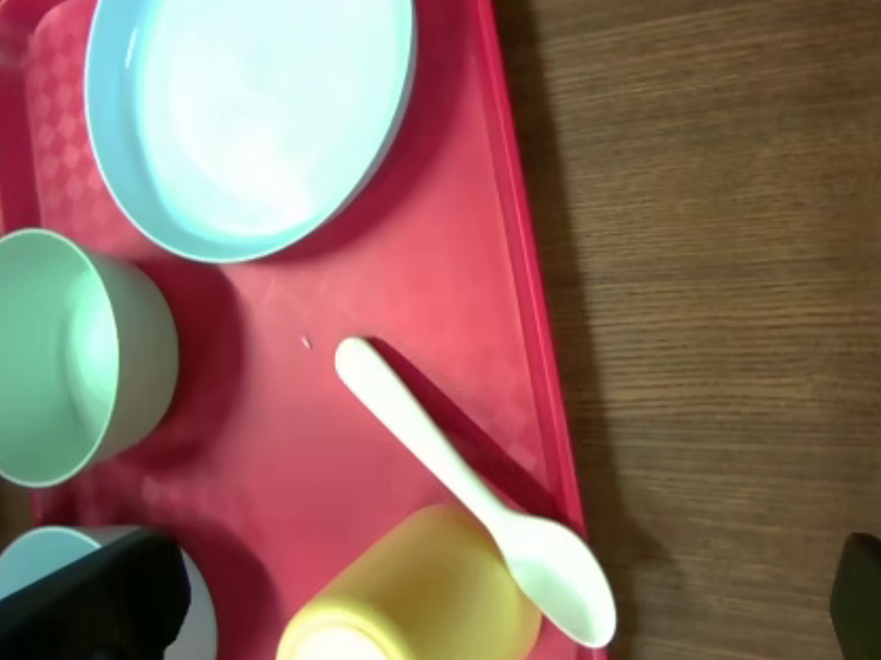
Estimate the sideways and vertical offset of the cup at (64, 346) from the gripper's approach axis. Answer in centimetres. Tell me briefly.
Go 24 centimetres to the left and 10 centimetres down.
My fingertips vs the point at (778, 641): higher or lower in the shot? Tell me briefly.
In the shot, the fingertips appear higher than the point at (778, 641).
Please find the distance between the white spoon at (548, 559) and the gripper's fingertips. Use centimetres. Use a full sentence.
The white spoon at (548, 559) is located 16 centimetres from the end effector's fingertips.
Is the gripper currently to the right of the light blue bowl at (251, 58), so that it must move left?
yes
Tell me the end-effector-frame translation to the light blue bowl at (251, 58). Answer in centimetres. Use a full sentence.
Move the gripper 12 centimetres to the left, 5 centimetres up and 27 centimetres forward.
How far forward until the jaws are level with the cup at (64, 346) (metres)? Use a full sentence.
The remaining forward travel before the fingers are even with the cup at (64, 346) is 0.25 metres.
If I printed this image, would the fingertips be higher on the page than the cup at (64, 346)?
No.
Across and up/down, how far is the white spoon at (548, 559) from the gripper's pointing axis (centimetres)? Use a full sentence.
It's 2 centimetres to the right and 11 centimetres down in the gripper's frame.
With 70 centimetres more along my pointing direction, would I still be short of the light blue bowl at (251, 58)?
no
